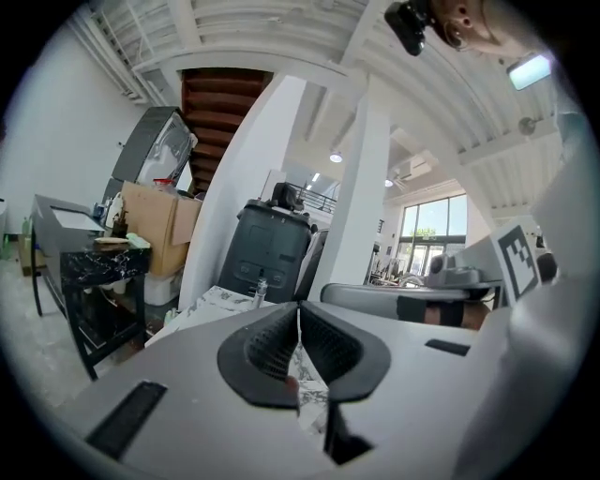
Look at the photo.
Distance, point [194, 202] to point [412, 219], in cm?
744.2 centimetres

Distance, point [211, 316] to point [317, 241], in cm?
110.8 centimetres

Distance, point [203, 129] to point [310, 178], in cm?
480.4 centimetres

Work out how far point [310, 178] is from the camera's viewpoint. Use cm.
588.0 centimetres

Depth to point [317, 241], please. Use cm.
138.7 centimetres

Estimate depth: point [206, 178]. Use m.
2.203 metres

